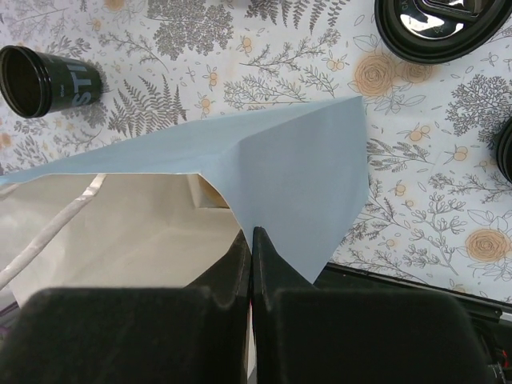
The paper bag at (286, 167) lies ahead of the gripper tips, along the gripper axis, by 0.051 metres.
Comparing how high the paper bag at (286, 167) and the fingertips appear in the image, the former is higher.
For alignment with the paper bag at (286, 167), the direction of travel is right.
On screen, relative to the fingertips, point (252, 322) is lower.
